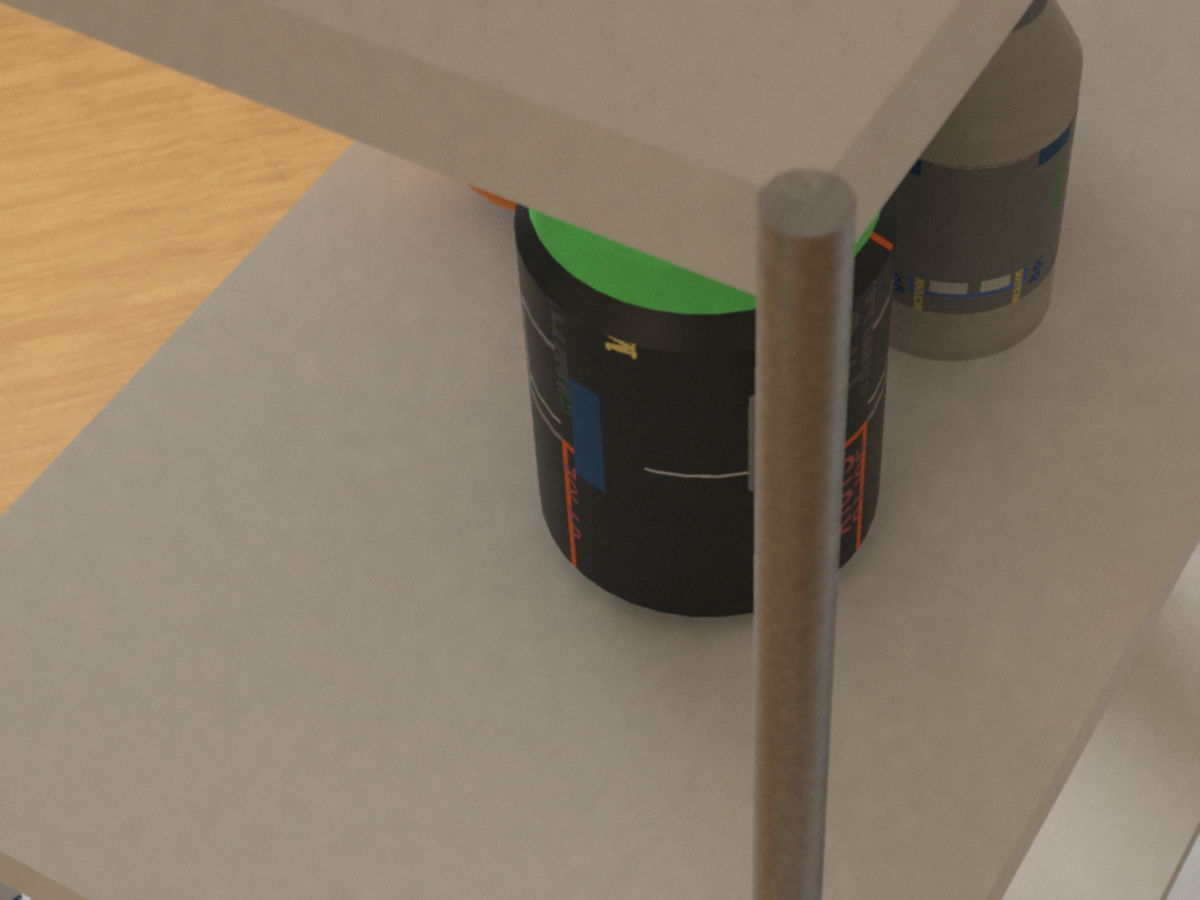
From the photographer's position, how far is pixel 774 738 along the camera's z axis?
0.934 feet

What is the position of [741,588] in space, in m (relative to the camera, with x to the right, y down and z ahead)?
(0.028, 0.027, 0.488)

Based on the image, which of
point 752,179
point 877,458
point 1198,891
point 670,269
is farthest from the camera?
point 1198,891

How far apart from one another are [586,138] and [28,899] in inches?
29.26

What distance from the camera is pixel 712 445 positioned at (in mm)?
454

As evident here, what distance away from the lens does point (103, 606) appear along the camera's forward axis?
0.510 meters

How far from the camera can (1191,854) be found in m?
1.024

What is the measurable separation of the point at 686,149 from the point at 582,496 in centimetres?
25.4

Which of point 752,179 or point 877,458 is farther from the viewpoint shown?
point 877,458

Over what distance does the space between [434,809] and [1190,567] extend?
16.03 inches

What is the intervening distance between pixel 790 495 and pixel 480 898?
0.751ft

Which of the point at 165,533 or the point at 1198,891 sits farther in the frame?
the point at 1198,891

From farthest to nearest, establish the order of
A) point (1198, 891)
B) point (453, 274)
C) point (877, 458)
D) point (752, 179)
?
point (1198, 891), point (453, 274), point (877, 458), point (752, 179)

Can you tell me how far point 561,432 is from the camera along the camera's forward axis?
1.553ft

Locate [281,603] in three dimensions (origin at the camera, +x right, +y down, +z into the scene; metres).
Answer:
(-0.065, 0.031, 0.508)

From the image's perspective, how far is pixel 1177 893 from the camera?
1.012 meters

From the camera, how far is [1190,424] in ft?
1.737

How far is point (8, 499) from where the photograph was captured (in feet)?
6.691

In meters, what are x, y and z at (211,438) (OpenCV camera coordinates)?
(-0.084, -0.002, 0.539)

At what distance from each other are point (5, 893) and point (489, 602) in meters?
0.613

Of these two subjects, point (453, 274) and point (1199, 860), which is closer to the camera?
point (453, 274)

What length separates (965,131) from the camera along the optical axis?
1.618 feet
